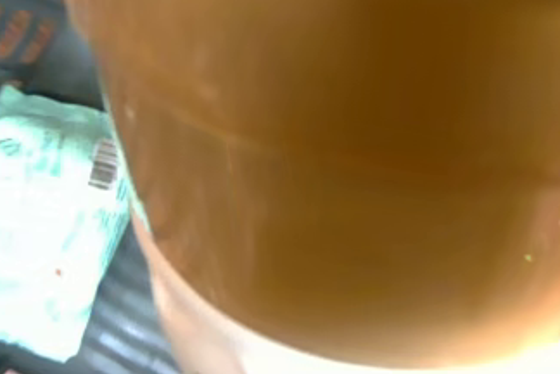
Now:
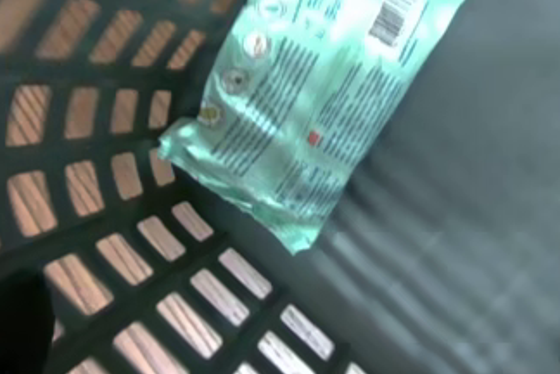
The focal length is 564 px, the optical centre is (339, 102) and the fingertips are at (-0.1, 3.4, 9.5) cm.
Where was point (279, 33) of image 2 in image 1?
[14, 196]
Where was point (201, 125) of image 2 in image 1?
out of view
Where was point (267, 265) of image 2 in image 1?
out of view
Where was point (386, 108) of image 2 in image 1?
[114, 236]
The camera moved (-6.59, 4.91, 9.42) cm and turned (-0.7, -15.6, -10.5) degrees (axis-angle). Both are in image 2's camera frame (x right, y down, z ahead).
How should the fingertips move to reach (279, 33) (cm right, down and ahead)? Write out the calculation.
Match in image 1: (14, 196)
Lens distortion: small
With the camera's turn undone = (14, 196) rotated by (0.7, 15.6, 10.5) degrees = (185, 138)
Disparity in y = 138 − 33 = 105 px
Pixels from centre = 138 − 102 = 36 px
Depth = (focal length × move down − pixels from centre × move ahead) ÷ disparity = (564 × 4.91 − 36 × 9.42) ÷ 105 = (2769.24 − 339.12) ÷ 105 = 2430.12 ÷ 105 = 23.1 cm
Right of the camera = (x − centre x) × depth ÷ focal length = (279 − 339) × 23.1 ÷ 564 = -2.5 cm
Down from the camera = (y − centre y) × depth ÷ focal length = (33 − 102) × 23.1 ÷ 564 = -2.8 cm
From the fingertips = (right, down, depth) − fingertips = (-2.5, -2.8, 23.1) − (-0.1, 3.4, 9.5) = (-2.4, -6.2, 13.6) cm
Would closing now pinch that exact spot? no
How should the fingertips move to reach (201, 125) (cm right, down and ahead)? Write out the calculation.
Match in image 1: out of view, so can't triangulate
Depth by eye ≈ 23.6 cm
Right of the camera = (x − centre x) × depth ÷ focal length = (201 − 339) × 23.6 ÷ 564 = -5.8 cm
Down from the camera = (y − centre y) × depth ÷ focal length = (125 − 102) × 23.6 ÷ 564 = 1.0 cm
From the fingertips = (right, down, depth) − fingertips = (-5.8, 1.0, 23.6) − (-0.1, 3.4, 9.5) = (-5.7, -2.4, 14.1) cm
Would closing now pinch that exact spot? no
